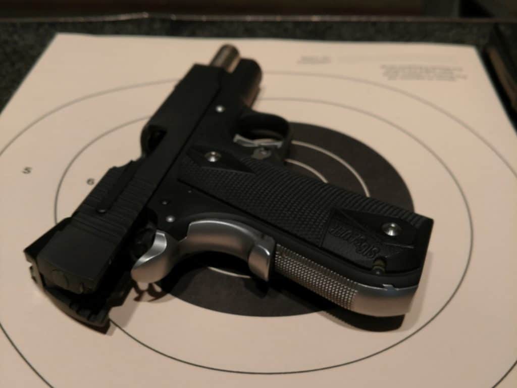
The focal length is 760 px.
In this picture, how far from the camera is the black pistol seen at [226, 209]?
11.7 in
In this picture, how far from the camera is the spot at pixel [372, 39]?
18.3 in
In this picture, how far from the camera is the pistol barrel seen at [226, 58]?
15.6 in
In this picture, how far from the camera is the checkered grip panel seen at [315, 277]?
11.2 in
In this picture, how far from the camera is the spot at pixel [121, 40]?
18.0 in
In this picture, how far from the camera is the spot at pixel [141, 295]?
12.1 in
